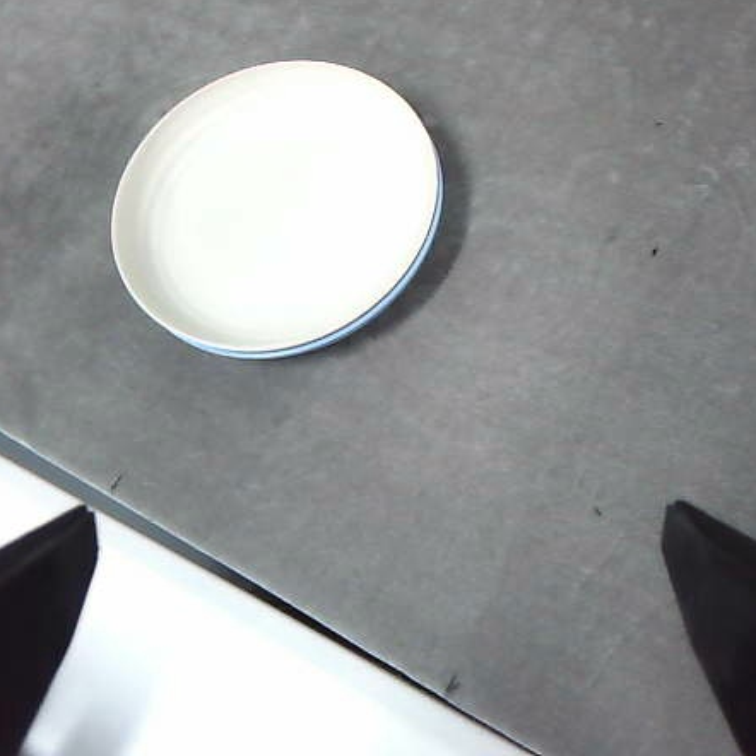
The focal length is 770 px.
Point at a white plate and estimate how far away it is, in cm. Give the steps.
Pixel: (276, 212)
Edges: (162, 323), (394, 91)
Apparent span = √((394 - 162)² + (323 - 91)²) = 328 px
Real span ≈ 20.1 cm
Distance from the camera = focal length × real span / apparent span = 770 × 20.1 / 328 = 47.2 cm
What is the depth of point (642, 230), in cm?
43.4
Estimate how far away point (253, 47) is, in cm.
57.6
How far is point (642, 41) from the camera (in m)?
0.490
